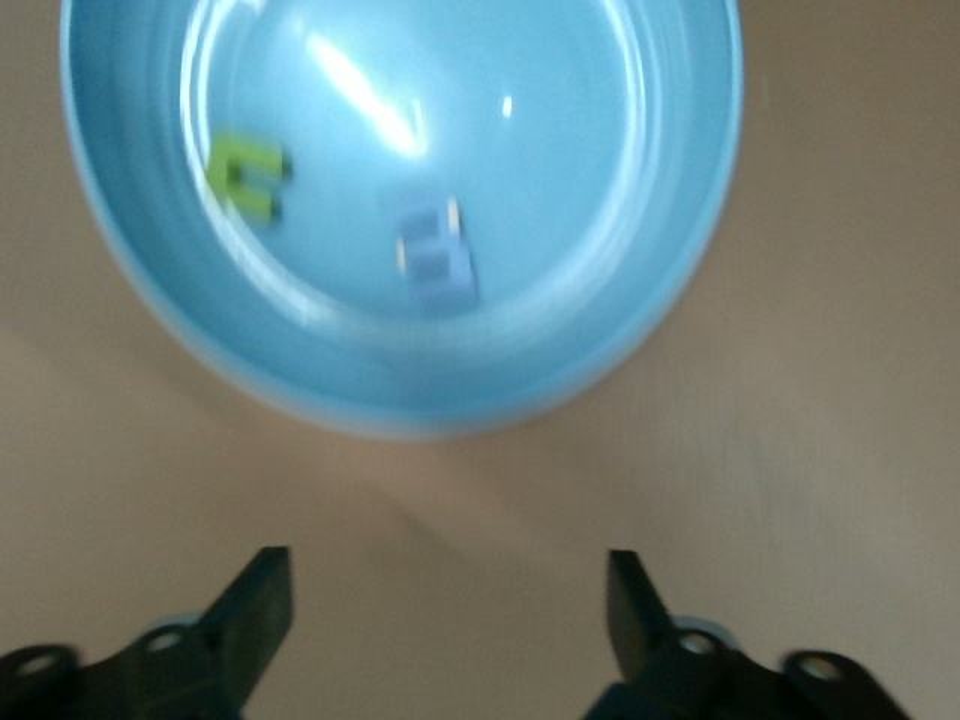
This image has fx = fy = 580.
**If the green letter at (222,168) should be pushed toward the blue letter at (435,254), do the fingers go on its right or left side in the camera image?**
left

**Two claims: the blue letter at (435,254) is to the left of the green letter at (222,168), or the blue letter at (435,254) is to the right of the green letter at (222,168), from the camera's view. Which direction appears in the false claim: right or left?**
left

